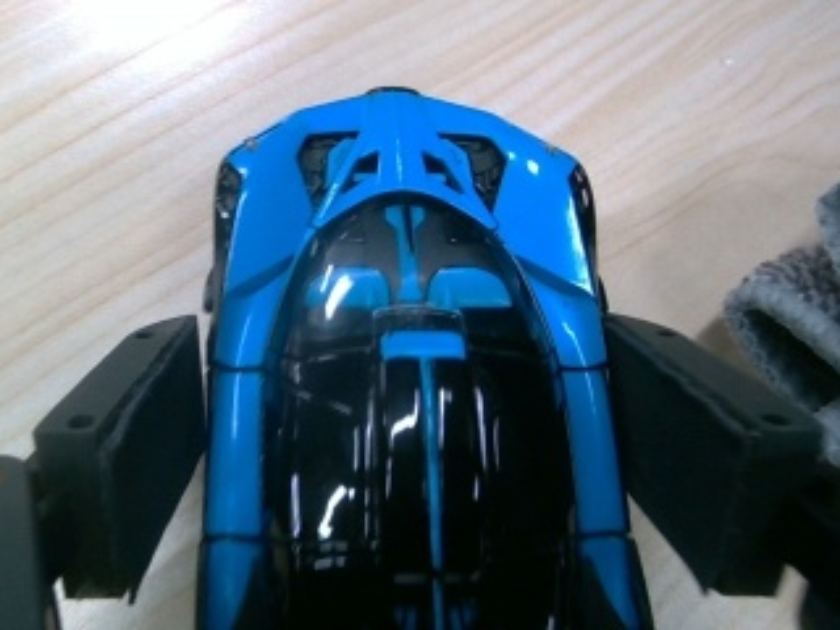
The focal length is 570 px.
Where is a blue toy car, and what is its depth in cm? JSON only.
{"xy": [416, 507], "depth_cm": 7.0}
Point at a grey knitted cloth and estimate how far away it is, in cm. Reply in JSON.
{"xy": [809, 311], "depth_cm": 8.5}
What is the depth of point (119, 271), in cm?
12.0
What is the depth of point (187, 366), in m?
0.085
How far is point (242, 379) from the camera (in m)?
0.082
